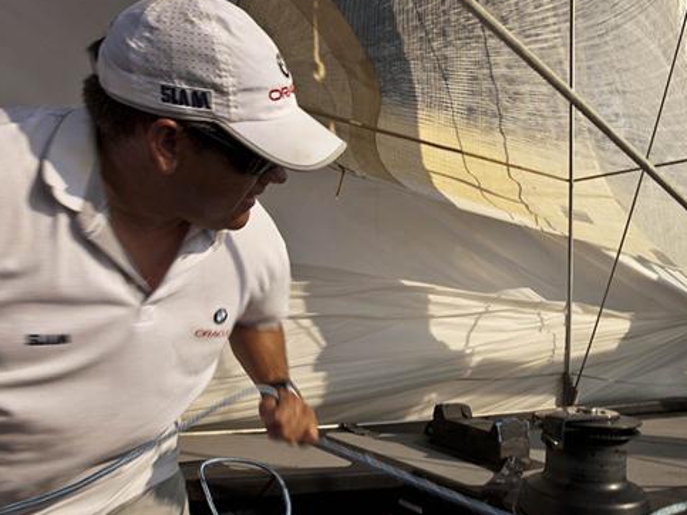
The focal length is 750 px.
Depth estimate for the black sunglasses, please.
~0.964m

